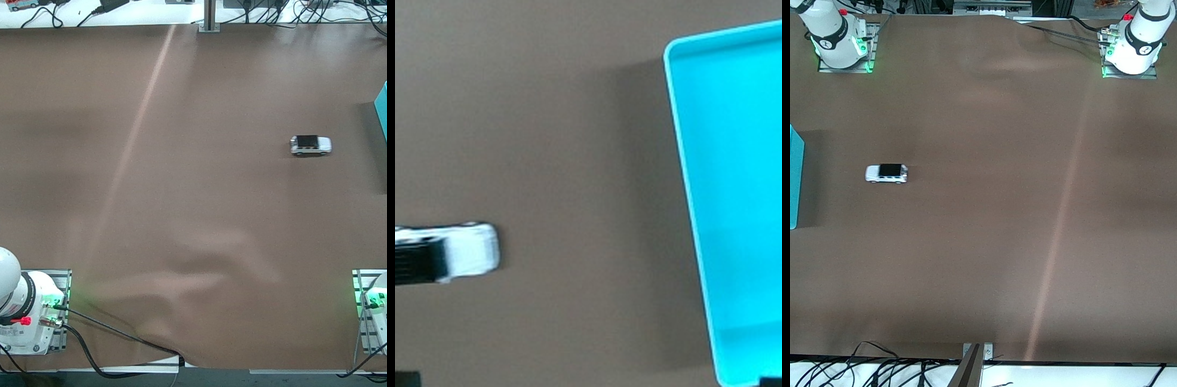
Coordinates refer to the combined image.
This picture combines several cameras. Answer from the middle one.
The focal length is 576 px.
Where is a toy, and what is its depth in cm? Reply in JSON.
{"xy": [431, 255], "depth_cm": 56.0}
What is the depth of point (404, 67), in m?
0.569
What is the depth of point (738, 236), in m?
0.606
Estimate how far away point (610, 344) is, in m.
0.623
